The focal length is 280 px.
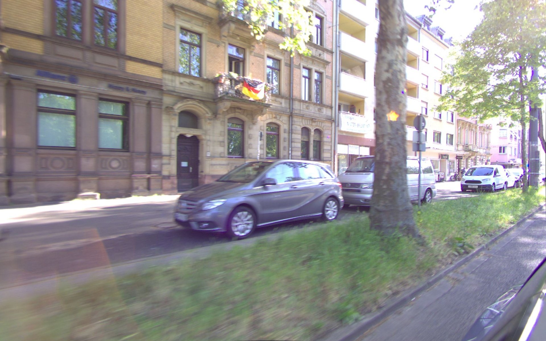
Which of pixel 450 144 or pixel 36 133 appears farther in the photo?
pixel 450 144

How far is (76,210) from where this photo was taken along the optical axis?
841 centimetres

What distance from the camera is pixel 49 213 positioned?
8.05 meters

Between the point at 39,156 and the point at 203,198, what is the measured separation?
8.43m

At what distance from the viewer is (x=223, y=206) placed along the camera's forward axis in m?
5.17

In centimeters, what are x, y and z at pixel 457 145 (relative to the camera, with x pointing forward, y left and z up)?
(3570, -2386, 268)

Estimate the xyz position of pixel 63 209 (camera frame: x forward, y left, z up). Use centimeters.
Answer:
(859, 625, -122)

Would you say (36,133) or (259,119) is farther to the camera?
(259,119)

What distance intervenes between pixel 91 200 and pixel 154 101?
4.61 metres

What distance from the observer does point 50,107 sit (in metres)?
10.3

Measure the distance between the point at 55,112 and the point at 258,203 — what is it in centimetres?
960

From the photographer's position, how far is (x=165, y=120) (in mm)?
12586

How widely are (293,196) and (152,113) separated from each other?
8.69 m

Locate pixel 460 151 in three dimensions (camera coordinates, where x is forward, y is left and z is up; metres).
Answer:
(35.35, -23.96, 1.89)

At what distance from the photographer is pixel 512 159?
2171 inches

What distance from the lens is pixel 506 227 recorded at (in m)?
6.82

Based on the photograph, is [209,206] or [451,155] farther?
[451,155]

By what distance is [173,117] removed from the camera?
12.7m

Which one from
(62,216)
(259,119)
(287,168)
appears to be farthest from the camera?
(259,119)

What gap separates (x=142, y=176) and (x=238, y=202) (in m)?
8.13

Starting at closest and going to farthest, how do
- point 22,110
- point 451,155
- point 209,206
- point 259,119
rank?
1. point 209,206
2. point 22,110
3. point 259,119
4. point 451,155

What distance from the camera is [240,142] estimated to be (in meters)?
15.6

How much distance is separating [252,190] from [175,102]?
28.1 feet
